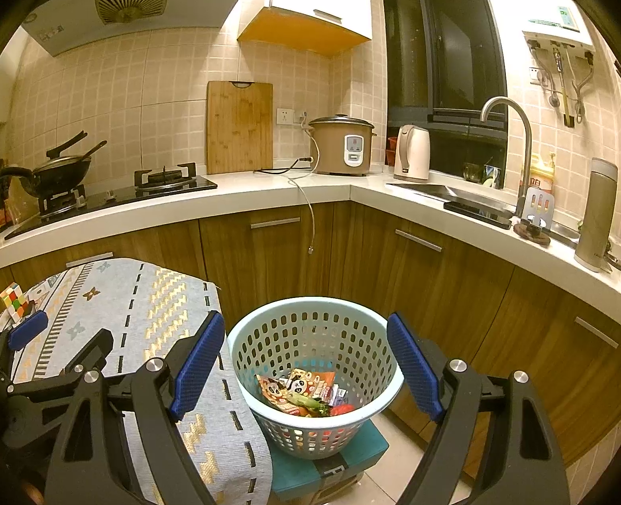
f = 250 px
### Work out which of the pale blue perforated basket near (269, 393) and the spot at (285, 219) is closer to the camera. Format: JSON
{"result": "pale blue perforated basket near (269, 393)"}

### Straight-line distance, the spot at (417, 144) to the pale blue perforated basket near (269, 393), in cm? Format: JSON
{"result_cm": 98}

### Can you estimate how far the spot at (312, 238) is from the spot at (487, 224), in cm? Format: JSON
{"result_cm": 48}

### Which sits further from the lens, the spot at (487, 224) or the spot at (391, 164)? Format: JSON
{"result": "spot at (391, 164)"}

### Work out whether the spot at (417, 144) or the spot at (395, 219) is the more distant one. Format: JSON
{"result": "spot at (417, 144)"}

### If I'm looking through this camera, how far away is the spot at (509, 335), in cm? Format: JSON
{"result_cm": 37}

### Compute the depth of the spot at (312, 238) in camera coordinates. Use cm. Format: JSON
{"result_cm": 73}

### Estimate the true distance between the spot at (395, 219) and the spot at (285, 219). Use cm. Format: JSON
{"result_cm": 29}

